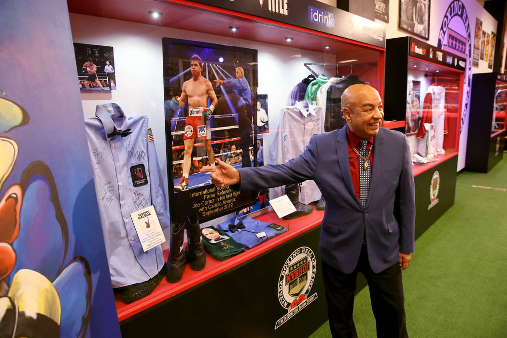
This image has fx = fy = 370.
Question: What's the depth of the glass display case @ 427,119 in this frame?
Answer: approx. 439.2 cm

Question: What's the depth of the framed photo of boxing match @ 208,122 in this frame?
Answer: approx. 182.3 cm

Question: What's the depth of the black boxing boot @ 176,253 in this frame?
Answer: approx. 172.8 cm

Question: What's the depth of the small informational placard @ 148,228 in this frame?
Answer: approx. 160.1 cm

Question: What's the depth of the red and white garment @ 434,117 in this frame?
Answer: approx. 454.3 cm

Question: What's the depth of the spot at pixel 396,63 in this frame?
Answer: approx. 315.6 cm

